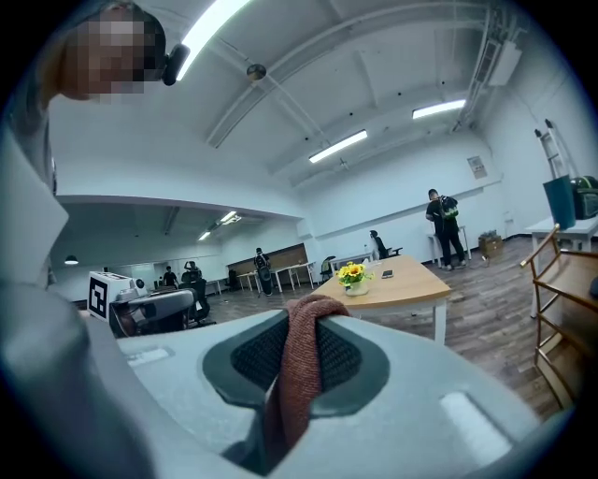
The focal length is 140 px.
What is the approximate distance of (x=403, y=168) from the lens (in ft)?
9.52

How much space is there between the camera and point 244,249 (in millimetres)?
6059

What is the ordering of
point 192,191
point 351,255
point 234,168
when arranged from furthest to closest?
1. point 351,255
2. point 234,168
3. point 192,191

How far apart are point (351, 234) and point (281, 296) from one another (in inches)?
105.24

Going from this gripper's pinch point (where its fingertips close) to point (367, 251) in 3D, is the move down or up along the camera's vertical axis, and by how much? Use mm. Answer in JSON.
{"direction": "down", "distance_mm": 163}

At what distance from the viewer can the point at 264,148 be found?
2776 millimetres

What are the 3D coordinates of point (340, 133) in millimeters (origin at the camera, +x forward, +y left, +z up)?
(2434, -795, 2218)

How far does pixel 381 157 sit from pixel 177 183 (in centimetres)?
446.0

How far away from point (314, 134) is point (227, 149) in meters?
1.89

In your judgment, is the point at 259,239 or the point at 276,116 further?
the point at 259,239

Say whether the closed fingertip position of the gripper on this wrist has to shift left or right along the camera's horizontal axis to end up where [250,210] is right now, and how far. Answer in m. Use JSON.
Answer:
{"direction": "left", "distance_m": 1.054}

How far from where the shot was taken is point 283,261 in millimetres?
5124

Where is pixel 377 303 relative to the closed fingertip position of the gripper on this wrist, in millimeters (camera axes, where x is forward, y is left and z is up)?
(457, -351, -229)

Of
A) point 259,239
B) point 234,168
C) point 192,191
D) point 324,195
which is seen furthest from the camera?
point 259,239

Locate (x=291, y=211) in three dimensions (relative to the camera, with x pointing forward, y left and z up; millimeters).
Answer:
(3828, 298, 808)

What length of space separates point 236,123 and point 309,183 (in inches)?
111.53

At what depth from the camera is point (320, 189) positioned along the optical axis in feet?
13.63

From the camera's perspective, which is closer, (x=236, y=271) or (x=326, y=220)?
(x=326, y=220)

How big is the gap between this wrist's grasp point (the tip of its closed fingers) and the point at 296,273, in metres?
4.77

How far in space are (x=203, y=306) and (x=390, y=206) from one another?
469.1cm

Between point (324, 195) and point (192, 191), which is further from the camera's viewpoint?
point (324, 195)

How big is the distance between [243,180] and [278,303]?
294.5 cm

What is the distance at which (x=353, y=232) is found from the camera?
3.85 meters

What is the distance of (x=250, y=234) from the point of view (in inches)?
232.42

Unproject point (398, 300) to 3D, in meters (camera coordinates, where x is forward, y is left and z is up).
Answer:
(0.514, -0.417, -0.257)

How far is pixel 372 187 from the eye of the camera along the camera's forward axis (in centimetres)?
339.5

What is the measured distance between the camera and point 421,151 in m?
2.56
